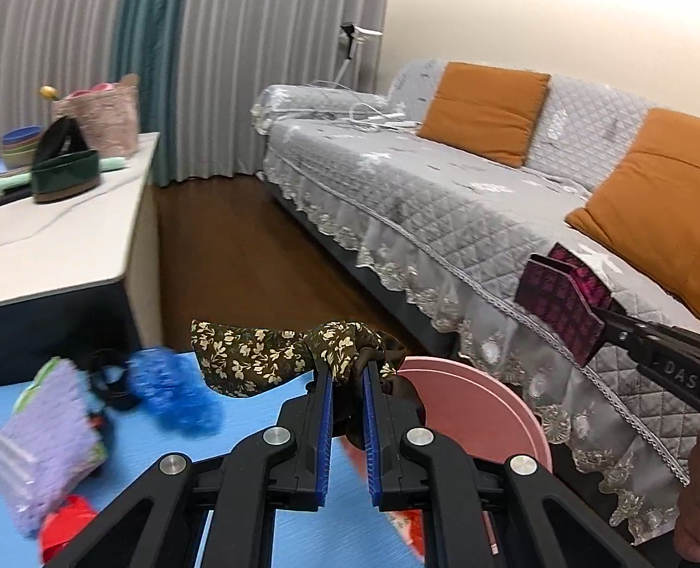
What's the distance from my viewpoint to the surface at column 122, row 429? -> 0.214m.
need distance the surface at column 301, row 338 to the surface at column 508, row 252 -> 0.469m.
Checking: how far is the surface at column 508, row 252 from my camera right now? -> 0.501m.
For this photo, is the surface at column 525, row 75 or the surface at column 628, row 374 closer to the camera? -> The surface at column 628, row 374.
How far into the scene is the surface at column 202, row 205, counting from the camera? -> 1.529m.
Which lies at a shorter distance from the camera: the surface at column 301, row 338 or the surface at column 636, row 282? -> The surface at column 301, row 338.
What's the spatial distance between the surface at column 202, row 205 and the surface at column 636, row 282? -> 1.683m.
